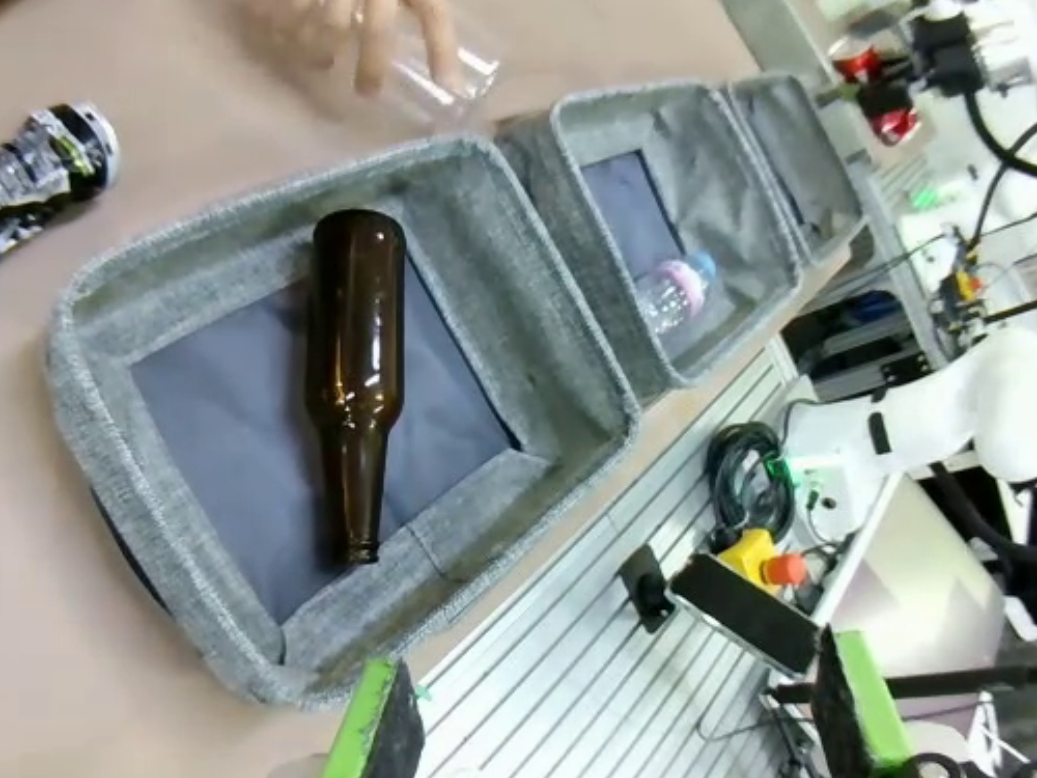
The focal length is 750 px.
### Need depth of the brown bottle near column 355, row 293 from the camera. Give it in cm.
40.0 centimetres

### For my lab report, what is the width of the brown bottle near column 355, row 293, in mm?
53 millimetres

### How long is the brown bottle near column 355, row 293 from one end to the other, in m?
0.196 metres

